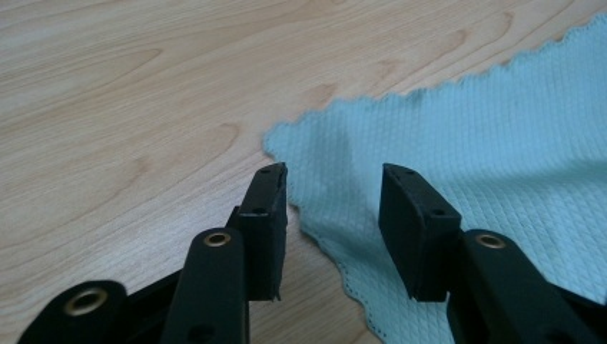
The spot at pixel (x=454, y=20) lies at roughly 0.17 m from the camera.
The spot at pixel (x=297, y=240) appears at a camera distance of 0.12 m.
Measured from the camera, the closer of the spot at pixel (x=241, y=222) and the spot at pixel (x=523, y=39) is the spot at pixel (x=241, y=222).
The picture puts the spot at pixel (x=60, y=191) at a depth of 0.13 m.
